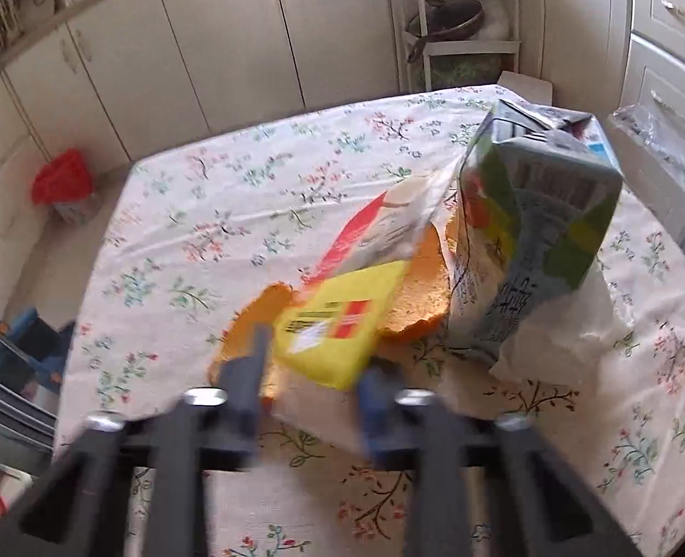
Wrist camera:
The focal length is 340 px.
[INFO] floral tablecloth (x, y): (209,231)
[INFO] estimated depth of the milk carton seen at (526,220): 3.8 inches
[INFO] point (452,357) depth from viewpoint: 6.8 inches
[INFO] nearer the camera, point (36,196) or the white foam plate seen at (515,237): Not in the image
